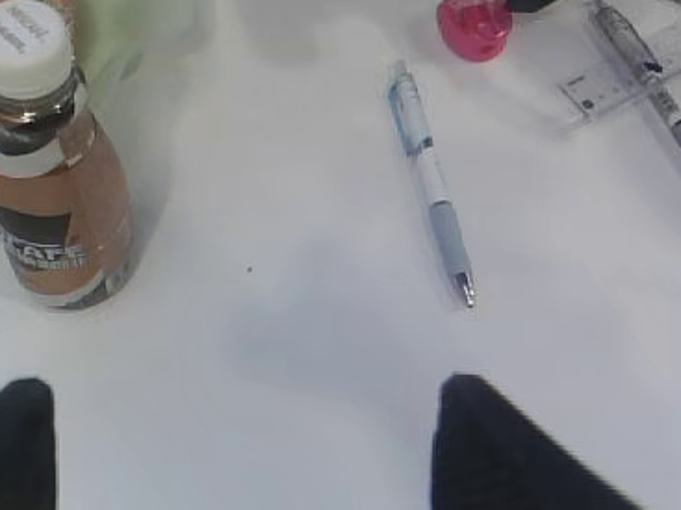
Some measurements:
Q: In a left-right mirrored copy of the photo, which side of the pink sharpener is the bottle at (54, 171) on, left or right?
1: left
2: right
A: 2
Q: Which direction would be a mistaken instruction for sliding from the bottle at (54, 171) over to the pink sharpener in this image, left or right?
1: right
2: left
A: 2
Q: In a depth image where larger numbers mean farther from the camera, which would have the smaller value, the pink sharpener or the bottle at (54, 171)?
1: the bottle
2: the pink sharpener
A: 1
